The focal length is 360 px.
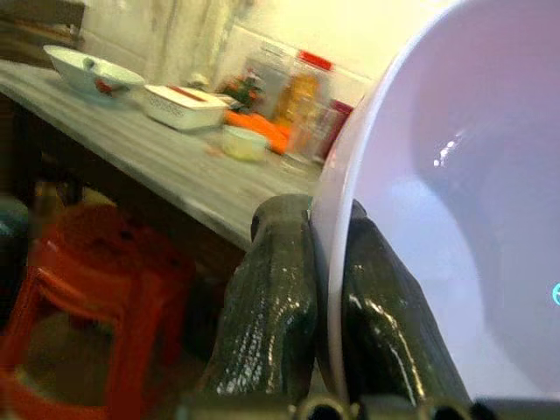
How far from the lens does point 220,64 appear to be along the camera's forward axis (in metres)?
1.179

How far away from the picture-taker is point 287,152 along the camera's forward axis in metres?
0.739

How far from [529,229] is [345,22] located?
1.000 metres

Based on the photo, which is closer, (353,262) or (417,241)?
(353,262)

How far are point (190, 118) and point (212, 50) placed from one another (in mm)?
561

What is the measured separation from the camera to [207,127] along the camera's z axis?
31.08 inches

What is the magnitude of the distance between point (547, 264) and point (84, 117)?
23.86 inches

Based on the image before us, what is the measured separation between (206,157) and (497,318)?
1.734ft

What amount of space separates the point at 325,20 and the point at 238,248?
851 millimetres

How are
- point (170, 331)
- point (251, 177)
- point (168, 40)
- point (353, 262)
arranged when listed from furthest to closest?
1. point (168, 40)
2. point (170, 331)
3. point (251, 177)
4. point (353, 262)

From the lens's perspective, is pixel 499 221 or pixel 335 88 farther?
pixel 335 88

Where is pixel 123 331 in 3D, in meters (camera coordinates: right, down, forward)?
(-0.299, 0.246, 0.688)

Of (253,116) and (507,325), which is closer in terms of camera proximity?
(507,325)

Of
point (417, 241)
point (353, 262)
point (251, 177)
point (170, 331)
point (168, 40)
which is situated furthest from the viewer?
point (168, 40)

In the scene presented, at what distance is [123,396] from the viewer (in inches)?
29.80

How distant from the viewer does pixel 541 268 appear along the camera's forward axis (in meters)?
0.134

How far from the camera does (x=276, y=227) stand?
2.76 inches

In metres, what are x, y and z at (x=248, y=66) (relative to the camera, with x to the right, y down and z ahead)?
(-0.086, -0.411, 1.055)

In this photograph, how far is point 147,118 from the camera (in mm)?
700

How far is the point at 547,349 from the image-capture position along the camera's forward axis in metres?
0.132

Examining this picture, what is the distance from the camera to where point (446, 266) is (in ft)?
0.434

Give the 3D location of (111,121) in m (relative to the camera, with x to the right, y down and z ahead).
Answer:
(-0.278, -0.140, 0.594)

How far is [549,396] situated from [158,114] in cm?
70.0
